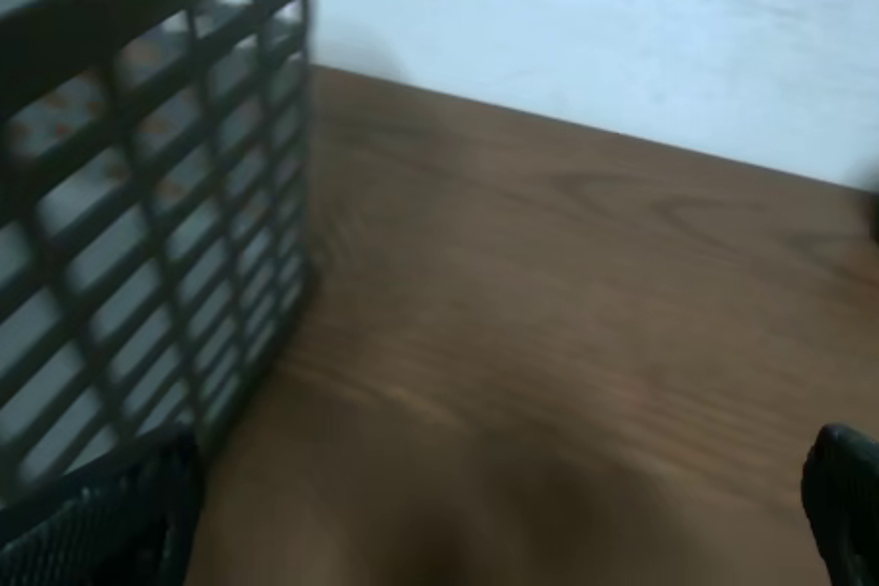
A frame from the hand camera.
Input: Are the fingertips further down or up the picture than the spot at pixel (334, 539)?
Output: The fingertips are further up in the picture.
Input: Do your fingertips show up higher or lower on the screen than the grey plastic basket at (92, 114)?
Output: The fingertips are lower in the photo.
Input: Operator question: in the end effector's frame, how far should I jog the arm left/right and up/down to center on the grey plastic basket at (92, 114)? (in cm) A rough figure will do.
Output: Go 11 cm left and 3 cm up.
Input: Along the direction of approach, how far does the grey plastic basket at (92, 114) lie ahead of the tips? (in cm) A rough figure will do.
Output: It's 9 cm.
